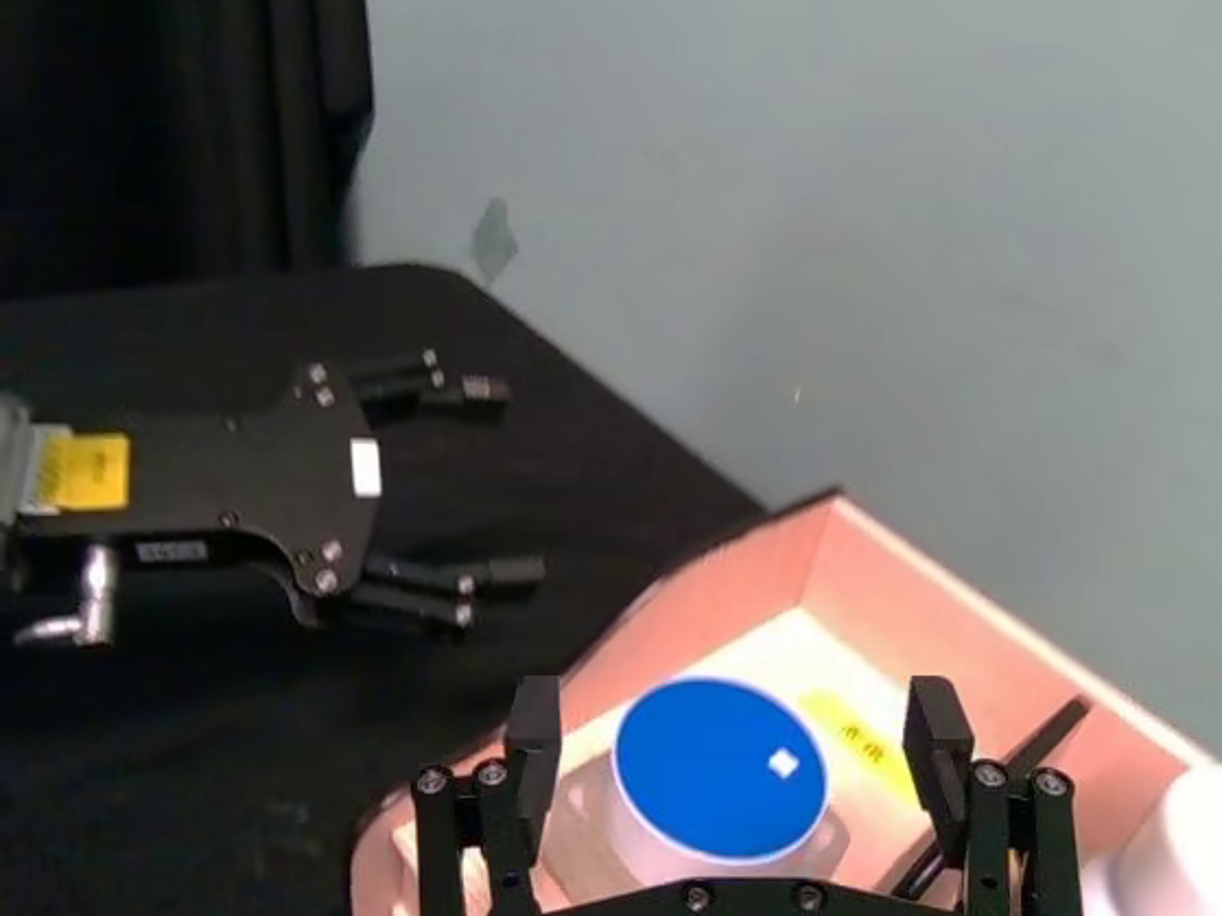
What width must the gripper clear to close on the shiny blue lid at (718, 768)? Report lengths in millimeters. Approx. 49 mm.
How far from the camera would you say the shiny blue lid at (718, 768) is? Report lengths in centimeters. Approx. 20.2 cm.
